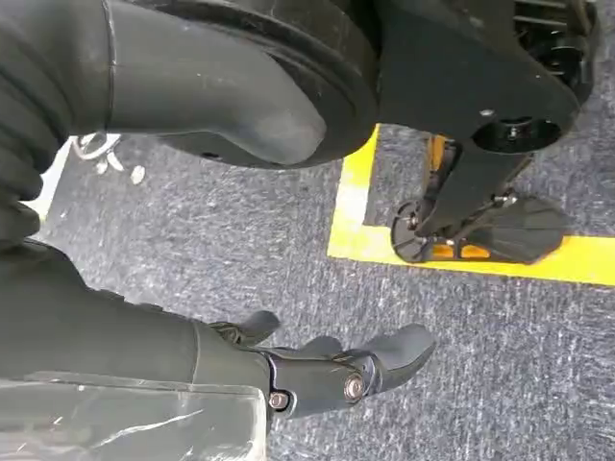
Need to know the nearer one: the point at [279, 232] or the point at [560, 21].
point at [560, 21]
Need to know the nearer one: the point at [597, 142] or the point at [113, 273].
point at [597, 142]
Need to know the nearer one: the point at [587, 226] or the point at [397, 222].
point at [587, 226]
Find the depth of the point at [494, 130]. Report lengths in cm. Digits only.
24.4
